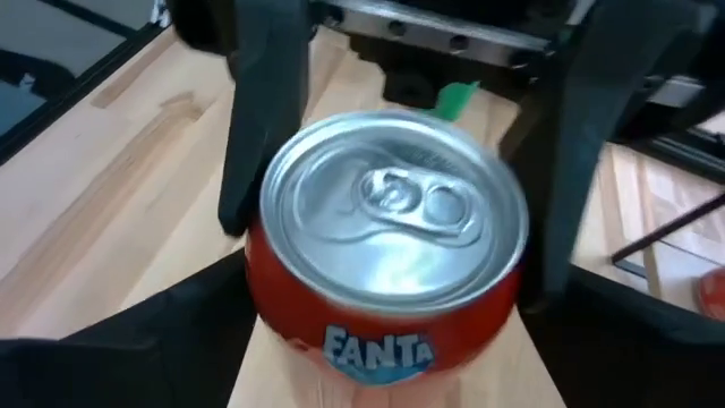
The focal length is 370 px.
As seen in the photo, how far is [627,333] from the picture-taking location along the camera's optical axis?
6.5cm

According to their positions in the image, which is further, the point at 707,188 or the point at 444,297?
the point at 707,188

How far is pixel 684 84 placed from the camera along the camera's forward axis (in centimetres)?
10.8

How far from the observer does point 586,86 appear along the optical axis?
0.090 m

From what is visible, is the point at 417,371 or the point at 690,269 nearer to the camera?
the point at 417,371

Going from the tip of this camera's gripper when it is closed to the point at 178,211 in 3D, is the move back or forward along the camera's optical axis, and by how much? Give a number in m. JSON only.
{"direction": "forward", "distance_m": 0.184}

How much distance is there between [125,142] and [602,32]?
1.135 ft

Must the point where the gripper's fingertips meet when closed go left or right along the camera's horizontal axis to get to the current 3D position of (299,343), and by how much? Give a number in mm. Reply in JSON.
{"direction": "left", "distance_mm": 23}

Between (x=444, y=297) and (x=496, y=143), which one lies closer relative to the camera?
(x=444, y=297)

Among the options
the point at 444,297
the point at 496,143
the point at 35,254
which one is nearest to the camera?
the point at 444,297

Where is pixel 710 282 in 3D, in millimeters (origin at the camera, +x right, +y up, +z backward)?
(285, -66, -296)

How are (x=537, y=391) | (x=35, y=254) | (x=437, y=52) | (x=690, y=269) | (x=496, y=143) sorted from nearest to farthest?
(x=437, y=52)
(x=35, y=254)
(x=537, y=391)
(x=690, y=269)
(x=496, y=143)

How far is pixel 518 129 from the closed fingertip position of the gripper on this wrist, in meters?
0.060

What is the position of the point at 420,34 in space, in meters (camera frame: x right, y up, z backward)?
(0.019, 0.052, -0.114)

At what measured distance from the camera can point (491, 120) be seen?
0.448 m

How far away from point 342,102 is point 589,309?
14.22 inches

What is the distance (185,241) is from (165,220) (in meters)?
0.025

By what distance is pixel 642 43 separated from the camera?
8.7cm

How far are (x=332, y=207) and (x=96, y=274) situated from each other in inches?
10.11

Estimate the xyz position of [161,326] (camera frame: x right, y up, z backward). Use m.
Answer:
(-0.033, -0.021, -0.061)

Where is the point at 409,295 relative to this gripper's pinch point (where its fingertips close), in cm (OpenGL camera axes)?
(-0.1, 0.1, 4.1)

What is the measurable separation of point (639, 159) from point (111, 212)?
0.590 metres

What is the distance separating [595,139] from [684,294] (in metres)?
0.325

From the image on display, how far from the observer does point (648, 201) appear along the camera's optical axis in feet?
1.421

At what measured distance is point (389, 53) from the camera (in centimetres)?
13.0

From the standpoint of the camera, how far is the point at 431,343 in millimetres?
71

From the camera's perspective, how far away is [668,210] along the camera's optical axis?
1.418ft
